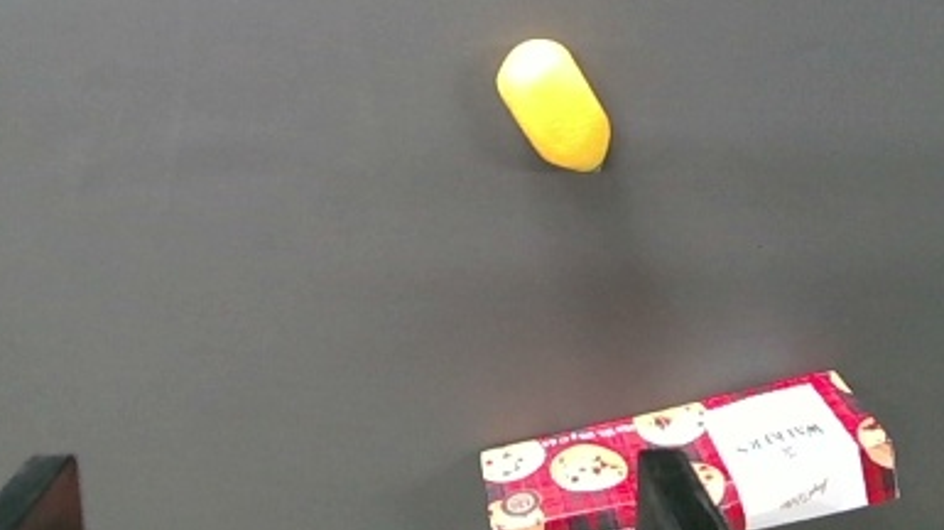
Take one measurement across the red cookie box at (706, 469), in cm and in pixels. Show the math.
Actual size ≈ 24.9 cm
Edges: (490, 519), (882, 430)
Size in the image = √((882 - 490)² + (519 - 430)²) = 402 px
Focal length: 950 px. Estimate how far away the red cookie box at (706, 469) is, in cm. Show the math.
Depth = focal length · actual size / size in the image = 950 · 24.9 / 402 = 58.8 cm
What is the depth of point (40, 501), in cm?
12.6
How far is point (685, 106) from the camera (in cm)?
58.4
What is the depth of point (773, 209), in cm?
59.7
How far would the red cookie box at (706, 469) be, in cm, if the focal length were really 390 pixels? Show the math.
Depth = focal length · actual size / size in the image = 390 · 24.9 / 402 = 24.2 cm
